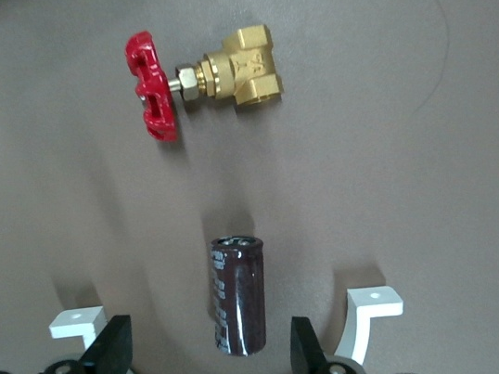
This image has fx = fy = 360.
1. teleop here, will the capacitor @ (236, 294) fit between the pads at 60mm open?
Yes
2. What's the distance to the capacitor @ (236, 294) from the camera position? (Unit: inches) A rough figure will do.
7in
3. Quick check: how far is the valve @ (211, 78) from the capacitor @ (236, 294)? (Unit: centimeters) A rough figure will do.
11cm
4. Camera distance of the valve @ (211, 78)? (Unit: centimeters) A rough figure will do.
18cm
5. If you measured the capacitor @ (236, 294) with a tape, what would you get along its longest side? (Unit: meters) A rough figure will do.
0.06m
